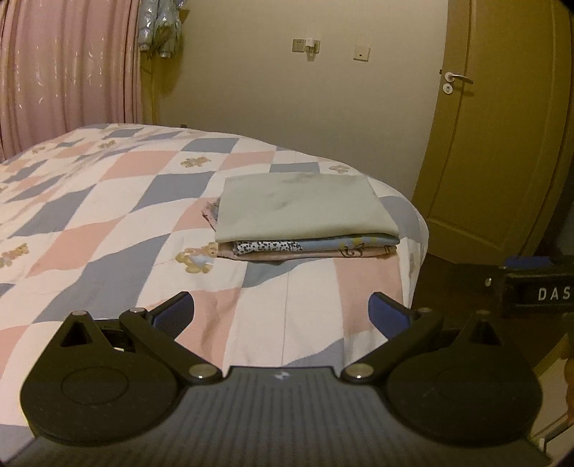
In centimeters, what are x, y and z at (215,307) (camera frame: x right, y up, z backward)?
(-7.1, -8.3, -27.3)

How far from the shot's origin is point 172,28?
1361 millimetres

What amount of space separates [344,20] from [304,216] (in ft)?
4.600

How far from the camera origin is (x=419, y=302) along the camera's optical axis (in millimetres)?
1114

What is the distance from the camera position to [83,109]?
1336mm

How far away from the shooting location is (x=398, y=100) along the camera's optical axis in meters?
1.226

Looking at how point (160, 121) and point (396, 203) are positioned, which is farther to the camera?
point (160, 121)

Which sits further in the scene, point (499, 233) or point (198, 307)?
point (499, 233)

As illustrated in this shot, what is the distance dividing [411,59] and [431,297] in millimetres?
1228

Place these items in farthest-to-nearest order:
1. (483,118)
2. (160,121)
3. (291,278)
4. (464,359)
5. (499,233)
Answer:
(160,121) → (499,233) → (483,118) → (291,278) → (464,359)

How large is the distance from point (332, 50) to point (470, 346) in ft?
5.266

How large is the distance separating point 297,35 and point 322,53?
7.90 inches

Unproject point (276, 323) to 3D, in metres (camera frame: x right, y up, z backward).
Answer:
(-0.005, -0.096, -0.263)

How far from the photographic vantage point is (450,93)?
3.146ft

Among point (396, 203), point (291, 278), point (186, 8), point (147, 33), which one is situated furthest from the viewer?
point (186, 8)

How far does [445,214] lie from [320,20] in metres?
1.302

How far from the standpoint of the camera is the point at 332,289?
302mm

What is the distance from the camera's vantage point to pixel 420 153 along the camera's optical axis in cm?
130.4

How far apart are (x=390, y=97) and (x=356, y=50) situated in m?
0.327

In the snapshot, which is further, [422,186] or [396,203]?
[422,186]

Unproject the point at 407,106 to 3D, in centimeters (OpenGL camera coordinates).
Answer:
(67.7, 65.9, -121.8)

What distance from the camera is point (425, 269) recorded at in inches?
50.97

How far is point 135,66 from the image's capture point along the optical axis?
1495mm
